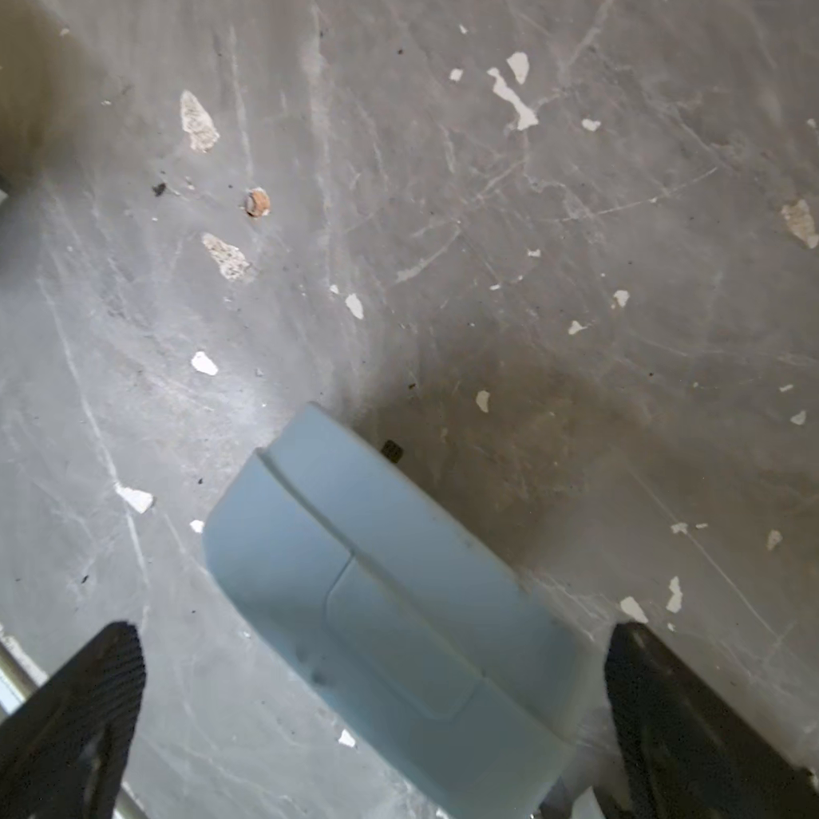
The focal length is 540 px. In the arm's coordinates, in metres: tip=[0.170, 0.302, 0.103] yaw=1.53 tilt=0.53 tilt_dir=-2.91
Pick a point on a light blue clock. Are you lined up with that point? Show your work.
Light blue clock: at (328, 525)
Going straight down, the gripper lands at: (408, 511)
Error right in the image ≈ -0.008 m
Error up in the image ≈ 0.020 m (measured in the arm's xy plane; from this camera angle, the point appears below the landing spot)
Image right, in the arm's axes = (cos(yaw), sin(yaw)) = (cos(1.53), sin(1.53)) = (0.041, 0.999)
Image up, in the arm's axes = (-sin(yaw), cos(yaw)) = (-0.999, 0.041)
Move = error right × image right + error up × image up = -0.008 × (0.041, 0.999) + 0.020 × (-0.999, 0.041) = (-0.020, -0.007) m
Goal = tip + move = (0.170, 0.302) + (-0.020, -0.007) = (0.150, 0.295) m
Distance to move = √((-0.020)² + (-0.007)²) = 0.021 m
Lined up (within 0.02 m)? 0.021 ≥ 0.02, so no
